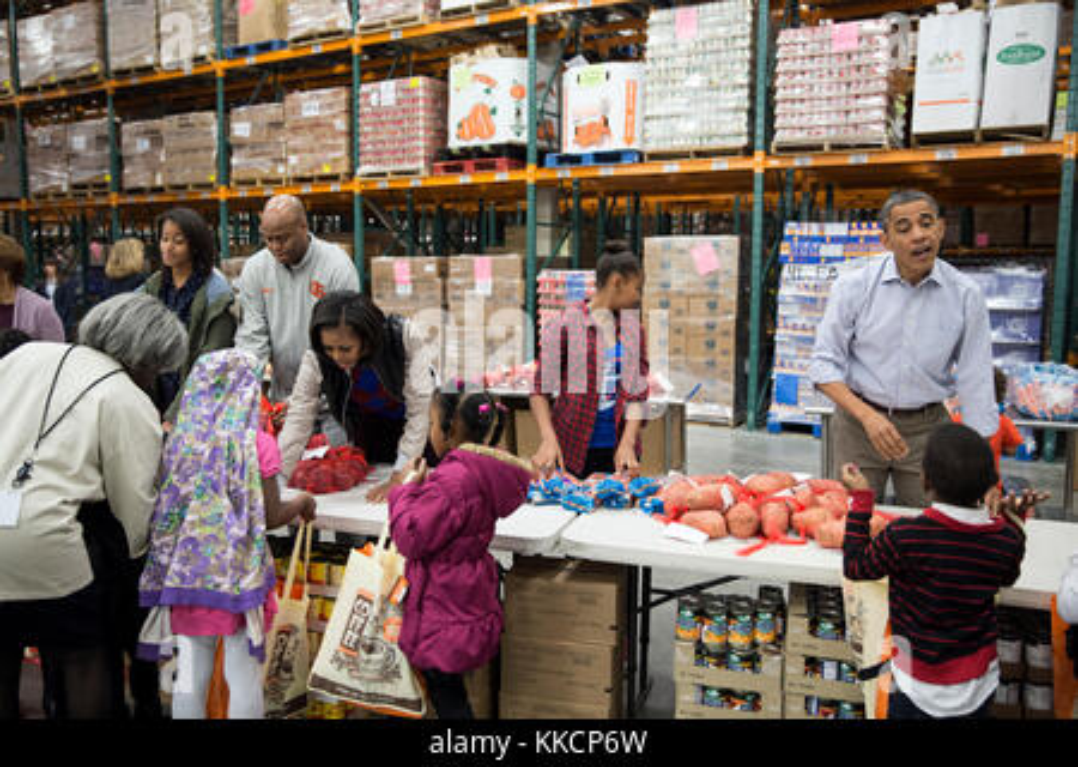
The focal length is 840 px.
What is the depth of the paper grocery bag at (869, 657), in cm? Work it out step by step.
Edge pixels: (864, 581), (872, 718)
Real size ≈ 37.2 cm
Apparent size = √((872 - 864)² + (718 - 581)²) = 137 px
Distance from the camera = focal length · real size / apparent size = 840 · 37.2 / 137 = 228.1 cm
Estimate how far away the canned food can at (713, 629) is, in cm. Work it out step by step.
Edge pixels: (715, 600), (713, 651)
Real size ≈ 16.2 cm
Apparent size = √((715 - 713)² + (651 - 600)²) = 51 px
Distance from the camera = focal length · real size / apparent size = 840 · 16.2 / 51 = 266.8 cm
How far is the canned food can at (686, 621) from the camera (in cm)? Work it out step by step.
Edge pixels: (688, 595), (686, 641)
Real size ≈ 14.8 cm
Apparent size = √((688 - 686)² + (641 - 595)²) = 46 px
Distance from the camera = focal length · real size / apparent size = 840 · 14.8 / 46 = 270.3 cm
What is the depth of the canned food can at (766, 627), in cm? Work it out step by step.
Edge pixels: (769, 601), (766, 647)
Real size ≈ 14.3 cm
Apparent size = √((769 - 766)² + (647 - 601)²) = 46 px
Distance from the camera = focal length · real size / apparent size = 840 · 14.3 / 46 = 261.1 cm
